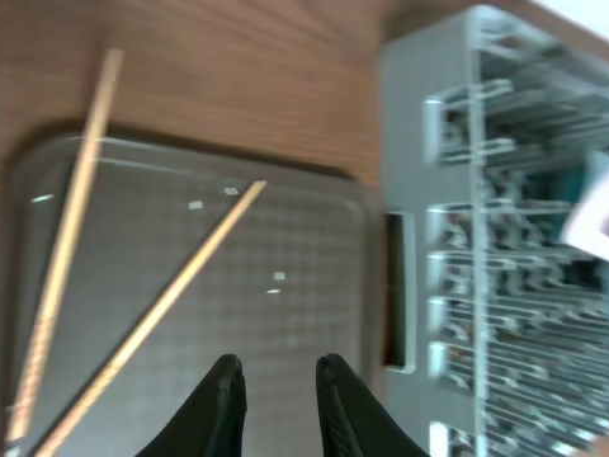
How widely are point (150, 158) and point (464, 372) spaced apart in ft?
0.990

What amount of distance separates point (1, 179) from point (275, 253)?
0.641 feet

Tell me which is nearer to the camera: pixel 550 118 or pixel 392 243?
pixel 392 243

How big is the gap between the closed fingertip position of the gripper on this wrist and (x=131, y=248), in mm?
211

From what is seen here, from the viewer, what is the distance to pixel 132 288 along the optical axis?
0.274 meters

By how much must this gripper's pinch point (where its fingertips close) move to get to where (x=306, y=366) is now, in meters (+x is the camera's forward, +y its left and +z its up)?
(0.262, -0.008, -0.085)

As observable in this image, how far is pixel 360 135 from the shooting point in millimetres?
402

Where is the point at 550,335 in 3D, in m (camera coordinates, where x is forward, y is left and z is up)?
(0.533, -0.308, -0.135)

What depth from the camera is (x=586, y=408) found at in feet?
1.633

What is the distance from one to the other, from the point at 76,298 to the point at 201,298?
8.4 cm

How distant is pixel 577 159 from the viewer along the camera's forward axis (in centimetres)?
47.7

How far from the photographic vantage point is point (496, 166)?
504 mm

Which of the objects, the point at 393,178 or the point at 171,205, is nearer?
the point at 171,205

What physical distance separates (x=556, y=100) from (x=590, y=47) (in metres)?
0.231

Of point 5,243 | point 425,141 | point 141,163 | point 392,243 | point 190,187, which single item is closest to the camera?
point 5,243

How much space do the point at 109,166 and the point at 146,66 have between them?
3.07 inches

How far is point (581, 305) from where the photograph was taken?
542 mm

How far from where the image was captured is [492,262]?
0.501 meters

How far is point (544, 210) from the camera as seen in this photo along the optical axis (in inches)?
18.37

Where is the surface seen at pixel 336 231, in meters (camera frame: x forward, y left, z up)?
(0.378, -0.029, -0.003)

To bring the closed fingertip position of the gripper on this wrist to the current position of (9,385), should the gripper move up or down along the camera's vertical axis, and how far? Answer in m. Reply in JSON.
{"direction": "down", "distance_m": 0.059}

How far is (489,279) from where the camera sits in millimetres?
495

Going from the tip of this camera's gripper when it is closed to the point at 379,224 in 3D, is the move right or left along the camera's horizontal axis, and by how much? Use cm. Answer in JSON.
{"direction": "right", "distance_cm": 7.8}

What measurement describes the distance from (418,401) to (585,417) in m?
0.253

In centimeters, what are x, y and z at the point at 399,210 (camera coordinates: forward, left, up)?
(39.3, -8.8, 1.7)

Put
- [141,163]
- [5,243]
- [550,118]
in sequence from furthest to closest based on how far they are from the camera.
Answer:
1. [550,118]
2. [141,163]
3. [5,243]

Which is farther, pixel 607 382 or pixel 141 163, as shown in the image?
pixel 607 382
